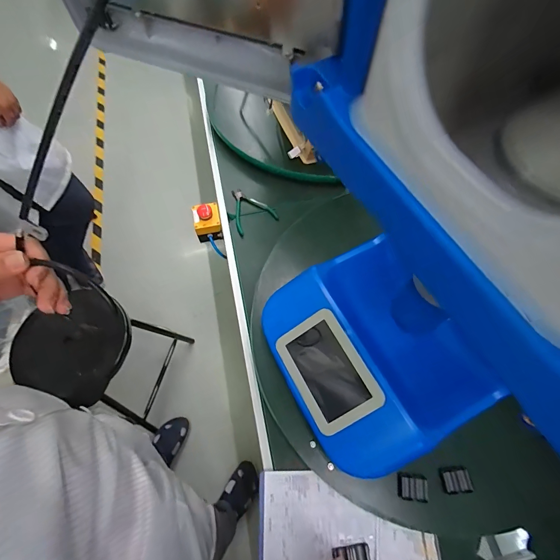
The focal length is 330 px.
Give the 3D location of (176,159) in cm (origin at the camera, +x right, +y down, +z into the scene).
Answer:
(-59.9, -70.1, 194.6)

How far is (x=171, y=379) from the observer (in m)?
1.276

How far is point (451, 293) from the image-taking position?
0.802 feet

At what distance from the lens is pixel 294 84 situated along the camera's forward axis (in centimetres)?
27.9

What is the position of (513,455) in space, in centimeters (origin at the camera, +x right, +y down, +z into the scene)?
(40.5, 30.4, 56.7)

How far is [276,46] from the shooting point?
1.162 feet

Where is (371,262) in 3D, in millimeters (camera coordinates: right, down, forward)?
(186, -36, 669)

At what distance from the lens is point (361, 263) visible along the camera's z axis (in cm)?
66.9

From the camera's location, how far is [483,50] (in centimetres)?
27.4

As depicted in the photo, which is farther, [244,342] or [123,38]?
[244,342]

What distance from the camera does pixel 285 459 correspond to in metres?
0.619

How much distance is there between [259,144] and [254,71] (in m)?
0.708

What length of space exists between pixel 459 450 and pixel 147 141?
2.006 meters

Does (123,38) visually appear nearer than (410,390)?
Yes

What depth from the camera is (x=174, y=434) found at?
1.127m

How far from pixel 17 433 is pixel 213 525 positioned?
0.491m

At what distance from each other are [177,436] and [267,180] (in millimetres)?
880

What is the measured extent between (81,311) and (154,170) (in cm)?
119.5

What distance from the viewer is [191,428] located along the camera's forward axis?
1.225 metres

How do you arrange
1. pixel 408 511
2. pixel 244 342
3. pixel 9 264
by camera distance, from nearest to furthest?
pixel 9 264 → pixel 408 511 → pixel 244 342

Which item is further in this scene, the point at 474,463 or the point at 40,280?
the point at 474,463

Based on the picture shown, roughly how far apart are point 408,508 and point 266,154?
96.4cm

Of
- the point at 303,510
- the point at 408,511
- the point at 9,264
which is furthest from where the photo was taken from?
the point at 303,510
